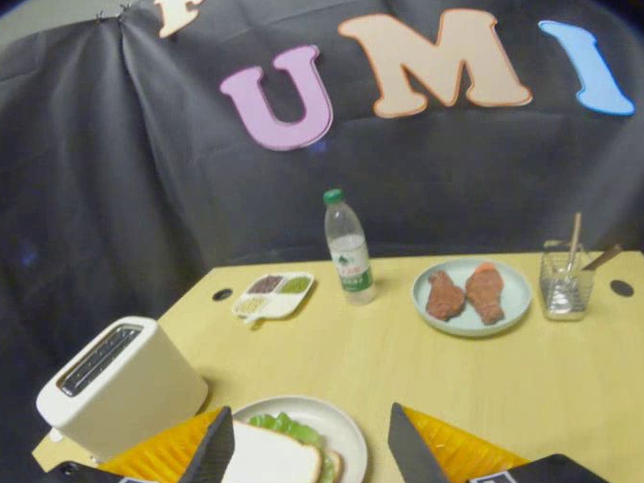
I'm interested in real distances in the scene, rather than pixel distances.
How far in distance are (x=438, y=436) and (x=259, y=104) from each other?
76.2 centimetres

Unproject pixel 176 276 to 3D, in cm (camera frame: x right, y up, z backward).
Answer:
(-47.0, -11.5, -93.4)

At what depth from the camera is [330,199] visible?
1.624 ft

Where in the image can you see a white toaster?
(121, 387)

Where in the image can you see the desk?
[555, 387]

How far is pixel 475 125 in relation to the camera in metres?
0.53

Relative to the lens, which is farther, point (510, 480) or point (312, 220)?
point (312, 220)

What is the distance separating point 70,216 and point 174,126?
1.350ft

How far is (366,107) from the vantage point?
59.4 cm

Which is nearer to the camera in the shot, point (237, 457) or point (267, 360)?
point (237, 457)

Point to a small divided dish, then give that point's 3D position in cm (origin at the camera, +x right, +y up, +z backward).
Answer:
[274,296], at (-9.7, -12.6, -61.8)

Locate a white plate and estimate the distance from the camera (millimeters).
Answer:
[349,444], 271 millimeters

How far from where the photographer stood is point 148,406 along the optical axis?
0.947ft

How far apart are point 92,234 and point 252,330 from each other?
0.61m

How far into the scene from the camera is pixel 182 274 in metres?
0.95

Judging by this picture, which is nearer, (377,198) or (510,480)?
(510,480)

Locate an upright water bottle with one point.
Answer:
(349, 248)

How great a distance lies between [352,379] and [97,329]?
2.506ft

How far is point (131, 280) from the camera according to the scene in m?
0.82

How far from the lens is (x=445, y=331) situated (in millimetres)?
422

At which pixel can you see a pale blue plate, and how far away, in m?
[512, 305], 0.434 m

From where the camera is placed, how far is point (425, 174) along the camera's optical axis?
0.63 metres

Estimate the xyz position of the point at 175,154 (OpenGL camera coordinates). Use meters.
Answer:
(-0.418, 0.309, -0.812)
